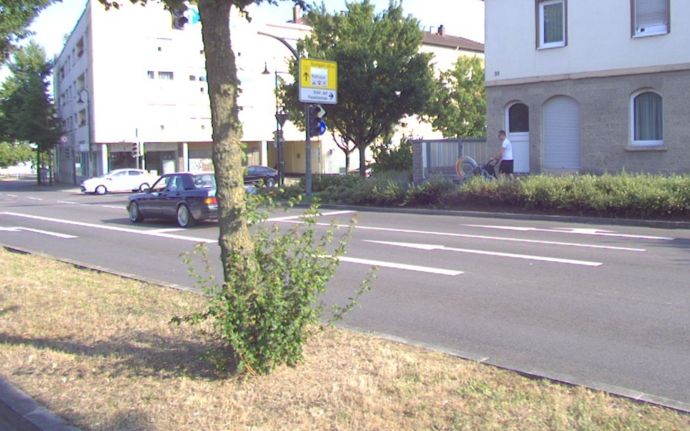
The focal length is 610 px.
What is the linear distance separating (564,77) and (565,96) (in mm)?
607

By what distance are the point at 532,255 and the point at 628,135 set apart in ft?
28.8

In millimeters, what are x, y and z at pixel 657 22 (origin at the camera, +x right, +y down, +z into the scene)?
(8600, -5150, 15559)

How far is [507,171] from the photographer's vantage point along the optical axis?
1776 cm

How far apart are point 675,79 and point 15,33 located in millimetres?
15397

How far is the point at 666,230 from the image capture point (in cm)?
1241

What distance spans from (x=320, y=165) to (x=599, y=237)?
42339mm

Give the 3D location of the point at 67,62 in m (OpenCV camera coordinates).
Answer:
(-26.61, -14.43, 60.57)

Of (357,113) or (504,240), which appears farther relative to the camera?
(357,113)

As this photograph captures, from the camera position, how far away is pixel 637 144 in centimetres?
1641

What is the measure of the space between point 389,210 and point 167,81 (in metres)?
31.9

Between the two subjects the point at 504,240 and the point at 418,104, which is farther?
the point at 418,104

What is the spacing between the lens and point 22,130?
182ft

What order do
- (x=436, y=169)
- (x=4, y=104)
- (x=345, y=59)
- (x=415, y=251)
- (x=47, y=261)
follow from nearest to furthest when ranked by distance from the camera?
(x=47, y=261)
(x=415, y=251)
(x=436, y=169)
(x=345, y=59)
(x=4, y=104)

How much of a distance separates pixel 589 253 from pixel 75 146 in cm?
5430

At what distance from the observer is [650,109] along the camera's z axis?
16.2 metres

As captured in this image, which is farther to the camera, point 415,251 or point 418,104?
point 418,104

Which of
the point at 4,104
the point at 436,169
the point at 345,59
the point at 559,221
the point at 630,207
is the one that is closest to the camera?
the point at 630,207

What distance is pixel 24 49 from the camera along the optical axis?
12881 mm

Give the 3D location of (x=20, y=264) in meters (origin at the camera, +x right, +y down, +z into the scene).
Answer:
(-4.69, 0.67, 9.50)

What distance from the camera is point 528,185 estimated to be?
1554 centimetres

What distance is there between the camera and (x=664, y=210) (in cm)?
1286

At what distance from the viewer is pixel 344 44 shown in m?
25.0
